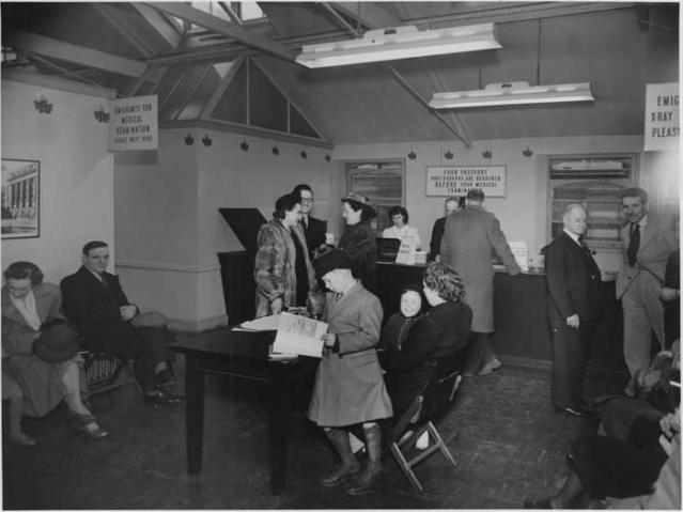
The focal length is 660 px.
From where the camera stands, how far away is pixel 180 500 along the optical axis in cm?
361

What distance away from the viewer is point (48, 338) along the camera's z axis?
14.5 feet

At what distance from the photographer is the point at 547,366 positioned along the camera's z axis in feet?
20.8

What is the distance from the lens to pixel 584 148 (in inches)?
350

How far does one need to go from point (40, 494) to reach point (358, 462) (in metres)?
1.80

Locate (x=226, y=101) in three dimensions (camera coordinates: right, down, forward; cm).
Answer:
(-143, -192, 814)

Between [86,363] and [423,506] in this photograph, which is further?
[86,363]

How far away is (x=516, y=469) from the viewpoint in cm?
404

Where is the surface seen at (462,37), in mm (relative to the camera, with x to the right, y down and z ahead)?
(819, -1479, 4458)

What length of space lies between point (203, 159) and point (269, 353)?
185 inches

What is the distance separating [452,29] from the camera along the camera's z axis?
447cm

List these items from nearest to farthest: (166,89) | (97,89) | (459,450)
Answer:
(459,450)
(97,89)
(166,89)

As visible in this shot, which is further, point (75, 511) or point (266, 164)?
point (266, 164)

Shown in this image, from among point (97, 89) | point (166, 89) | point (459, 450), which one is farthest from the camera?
point (166, 89)

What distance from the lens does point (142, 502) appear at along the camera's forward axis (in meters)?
3.60

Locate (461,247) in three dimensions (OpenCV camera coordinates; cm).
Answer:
(111, -8, 610)

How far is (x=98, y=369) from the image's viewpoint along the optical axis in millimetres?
5268

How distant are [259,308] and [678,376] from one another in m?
2.90

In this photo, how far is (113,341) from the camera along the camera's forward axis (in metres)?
5.16

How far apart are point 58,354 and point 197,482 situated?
140 cm

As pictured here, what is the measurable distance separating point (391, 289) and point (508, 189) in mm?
3224

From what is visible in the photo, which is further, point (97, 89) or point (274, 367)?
point (97, 89)

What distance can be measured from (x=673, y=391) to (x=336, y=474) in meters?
1.85
